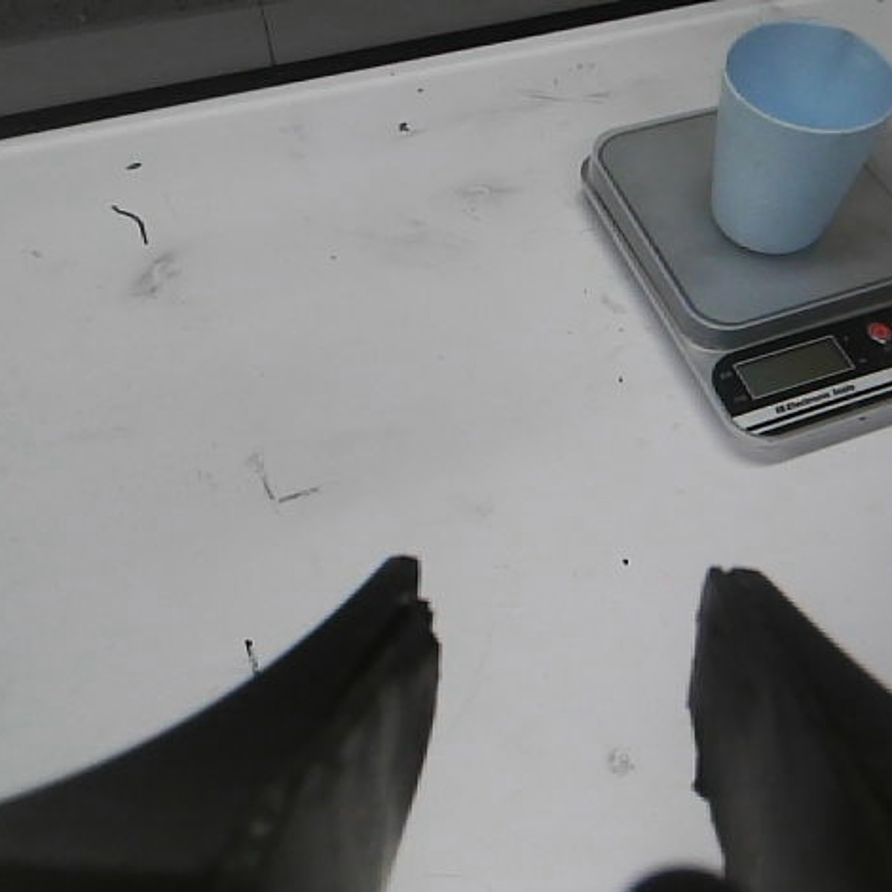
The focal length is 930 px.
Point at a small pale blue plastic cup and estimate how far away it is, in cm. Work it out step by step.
Location: (807, 103)
Edge pixels: (720, 98), (857, 172)
Size in the image = √((857 - 720)² + (172 - 98)²) = 156 px
Actual size ≈ 6.8 cm
Distance from the camera = focal length · actual size / size in the image = 930 · 6.8 / 156 = 40.5 cm
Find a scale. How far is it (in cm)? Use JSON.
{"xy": [824, 342], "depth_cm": 44.0}
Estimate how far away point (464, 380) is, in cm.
44.1
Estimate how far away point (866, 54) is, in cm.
40.9
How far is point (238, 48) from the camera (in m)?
0.54
